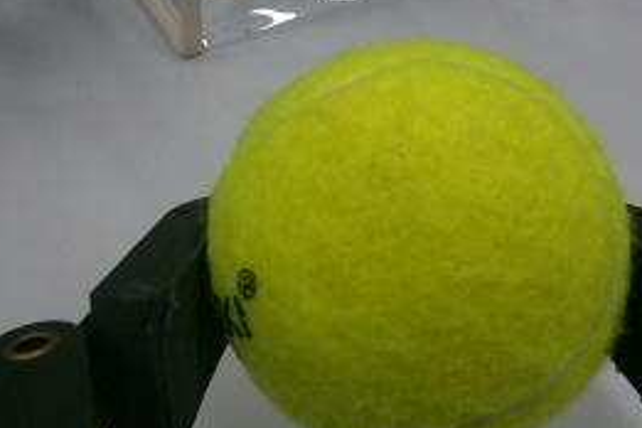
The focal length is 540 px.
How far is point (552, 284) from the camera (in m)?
0.065
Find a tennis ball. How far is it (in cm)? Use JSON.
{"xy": [416, 229], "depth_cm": 6.3}
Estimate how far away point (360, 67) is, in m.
0.071
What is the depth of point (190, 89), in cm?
23.5
